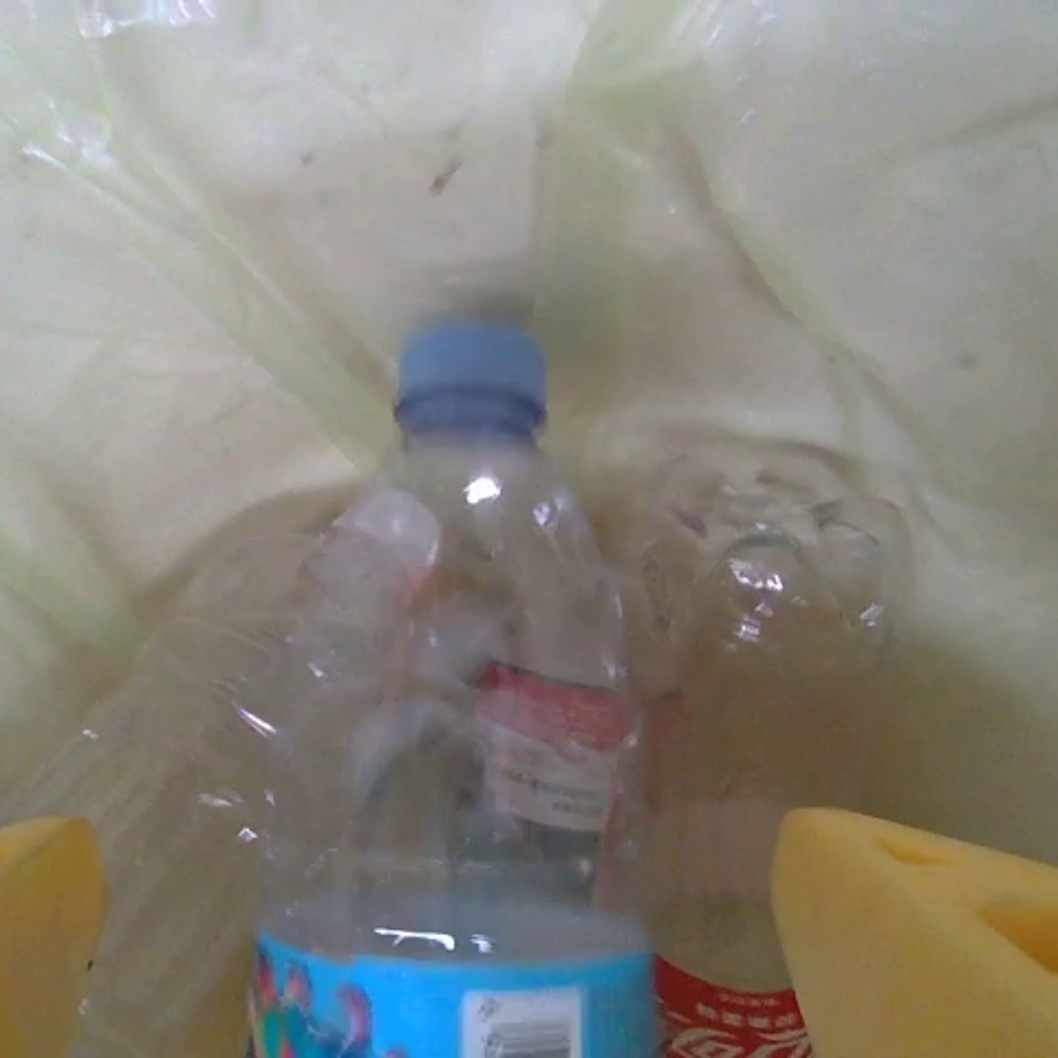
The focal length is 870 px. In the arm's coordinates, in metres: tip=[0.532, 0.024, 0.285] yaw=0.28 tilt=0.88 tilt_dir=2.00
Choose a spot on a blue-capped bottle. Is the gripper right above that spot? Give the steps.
Blue-capped bottle: pixel (472, 750)
Where the gripper would land: (455, 864)
Error right in the image ≈ 0.003 m
Error up in the image ≈ 0.013 m
Image right, in the arm's axes = (cos(yaw), sin(yaw)) = (cos(0.28), sin(0.28)) = (0.961, 0.276)
Image up, in the arm's axes = (-sin(yaw), cos(yaw)) = (-0.276, 0.961)
Move = error right × image right + error up × image up = 0.003 × (0.961, 0.276) + 0.013 × (-0.276, 0.961) = (-0.001, 0.013) m
Target = tip + move = (0.532, 0.024) + (-0.001, 0.013) = (0.531, 0.037) m
Length of the move = √((-0.001)² + 0.013²) = 0.013 m
Lined up (within 0.02 m)? 0.013 < 0.02, so yes
